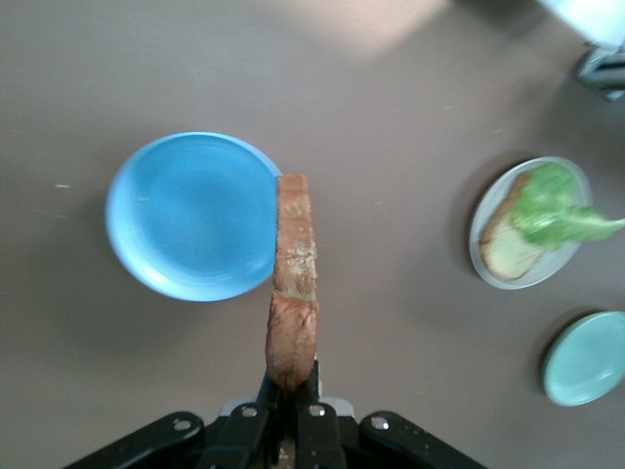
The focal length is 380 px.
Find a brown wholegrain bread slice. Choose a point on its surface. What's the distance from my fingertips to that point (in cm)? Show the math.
Where the fingertips would meet: at (292, 381), depth ≈ 16.4 cm
Brown wholegrain bread slice: at (291, 326), depth ≈ 13.2 cm
Ahead = object depth - fingertip depth = 13.2 - 16.4 = -3.2 cm
Right of the fingertips ≈ 0.2 cm
Down from the fingertips ≈ -3.2 cm
Straight-line distance = √(ahead² + right² + down²) = √((-3.2)² + 0.2² + (-3.2)²) = 4.5 cm
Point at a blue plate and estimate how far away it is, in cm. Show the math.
Location: (191, 200)
Edge pixels: (186, 299), (196, 132)
Span in pixels = √((196 - 186)² + (299 - 132)²) = 167 px
Actual span ≈ 19.5 cm
Depth = focal length × actual span / span in pixels = 380 × 19.5 / 167 = 44.4 cm
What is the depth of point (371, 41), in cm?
43.3
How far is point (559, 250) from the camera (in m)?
0.591
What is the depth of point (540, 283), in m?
0.625
